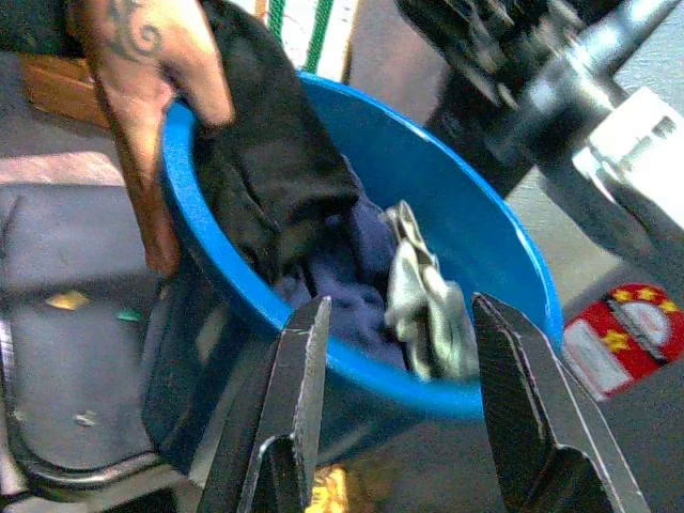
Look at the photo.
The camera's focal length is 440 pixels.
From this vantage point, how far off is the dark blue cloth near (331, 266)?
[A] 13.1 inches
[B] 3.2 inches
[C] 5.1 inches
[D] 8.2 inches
A
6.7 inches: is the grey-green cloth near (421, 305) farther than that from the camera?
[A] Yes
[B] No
A
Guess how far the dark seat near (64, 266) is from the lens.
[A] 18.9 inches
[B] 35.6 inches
A
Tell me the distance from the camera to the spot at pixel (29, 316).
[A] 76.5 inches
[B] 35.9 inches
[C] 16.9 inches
C
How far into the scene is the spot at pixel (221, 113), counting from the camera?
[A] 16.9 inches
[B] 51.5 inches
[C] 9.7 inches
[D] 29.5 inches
C
